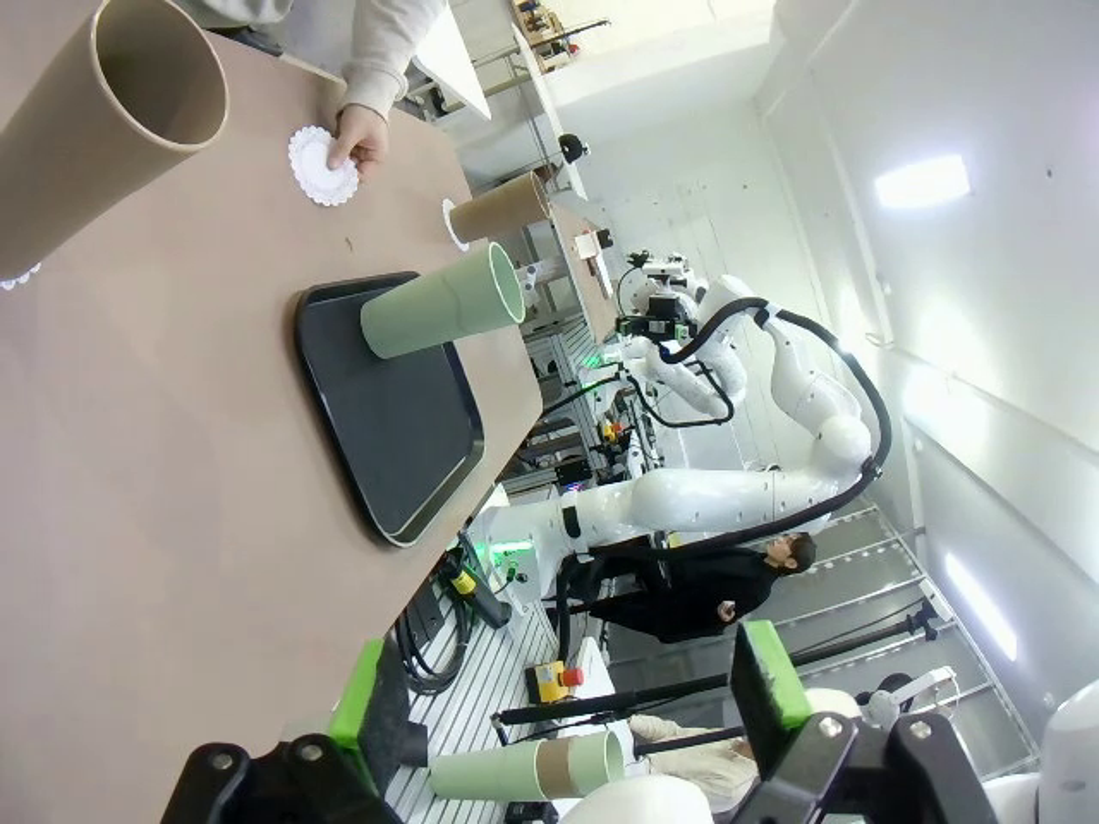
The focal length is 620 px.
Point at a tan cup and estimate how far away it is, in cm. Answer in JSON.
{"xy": [517, 205], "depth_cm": 96.8}
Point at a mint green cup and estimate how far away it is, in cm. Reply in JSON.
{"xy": [467, 299], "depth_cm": 58.7}
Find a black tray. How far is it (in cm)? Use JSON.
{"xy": [402, 419], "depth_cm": 66.7}
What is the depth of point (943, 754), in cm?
7.6
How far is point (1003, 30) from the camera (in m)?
1.398
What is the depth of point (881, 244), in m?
3.351
